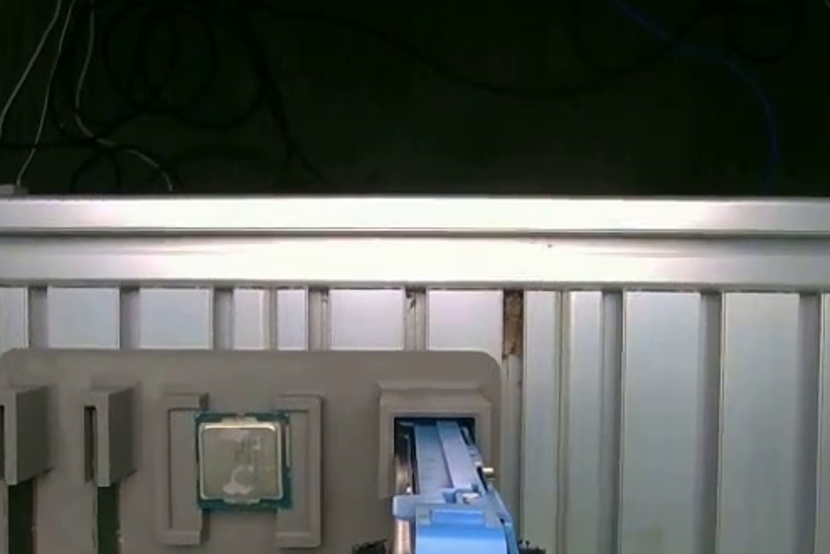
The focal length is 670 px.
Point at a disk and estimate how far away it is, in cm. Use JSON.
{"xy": [452, 543], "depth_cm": 12.8}
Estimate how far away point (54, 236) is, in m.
0.28
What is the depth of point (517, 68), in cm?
108.4
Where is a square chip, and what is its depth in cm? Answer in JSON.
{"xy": [241, 460], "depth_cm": 25.5}
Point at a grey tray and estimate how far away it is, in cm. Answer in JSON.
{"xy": [330, 379], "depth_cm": 26.5}
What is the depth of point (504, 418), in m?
0.27
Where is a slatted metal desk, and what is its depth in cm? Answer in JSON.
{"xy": [684, 433], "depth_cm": 26.9}
